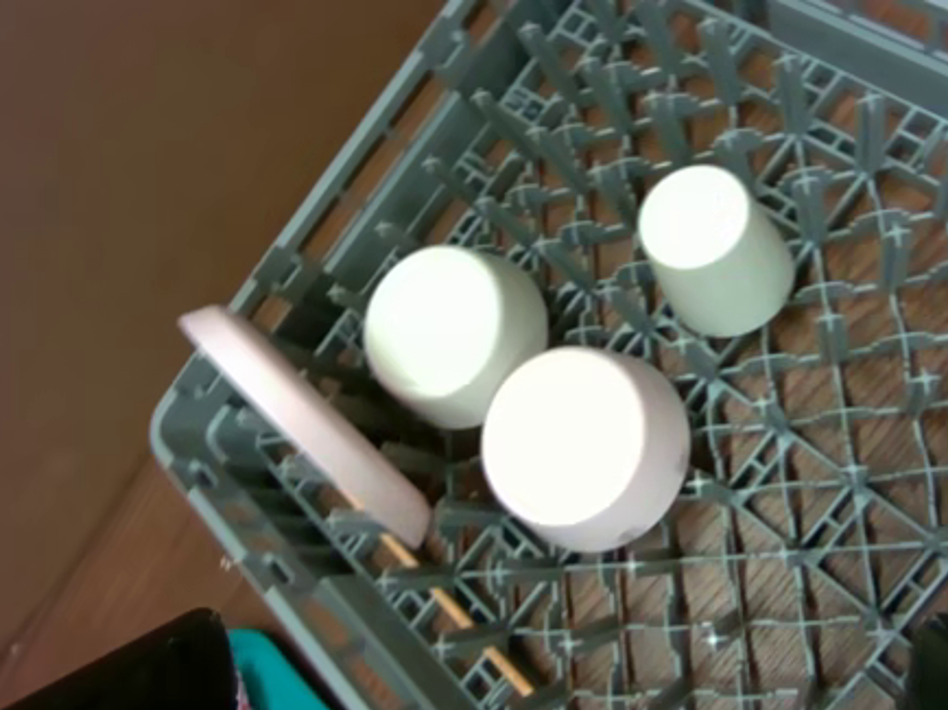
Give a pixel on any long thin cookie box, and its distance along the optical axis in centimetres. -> This photo doesn't show any long thin cookie box.
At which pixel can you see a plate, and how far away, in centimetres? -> (x=302, y=427), 32.5 cm
